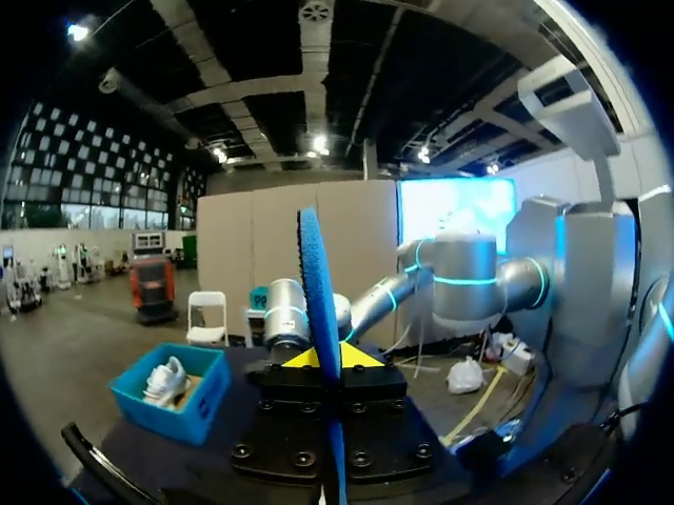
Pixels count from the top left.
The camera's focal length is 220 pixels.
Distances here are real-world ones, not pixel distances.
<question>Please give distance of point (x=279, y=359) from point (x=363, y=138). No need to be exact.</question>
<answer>approximately 727 cm</answer>
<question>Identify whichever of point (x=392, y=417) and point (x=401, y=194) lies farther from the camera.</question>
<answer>point (x=401, y=194)</answer>
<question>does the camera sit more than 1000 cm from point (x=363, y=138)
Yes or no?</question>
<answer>no</answer>
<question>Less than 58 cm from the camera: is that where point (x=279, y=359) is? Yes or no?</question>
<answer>yes</answer>
